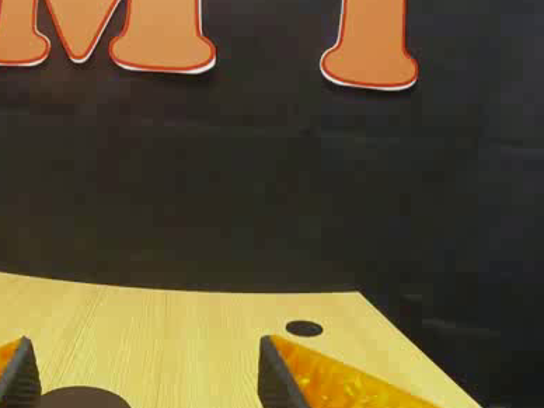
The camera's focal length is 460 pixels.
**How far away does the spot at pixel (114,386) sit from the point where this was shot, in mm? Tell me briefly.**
Roughly 394mm.

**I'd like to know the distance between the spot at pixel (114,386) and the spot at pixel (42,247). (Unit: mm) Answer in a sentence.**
My estimate is 336mm.

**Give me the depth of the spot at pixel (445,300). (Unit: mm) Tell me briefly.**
About 725mm.

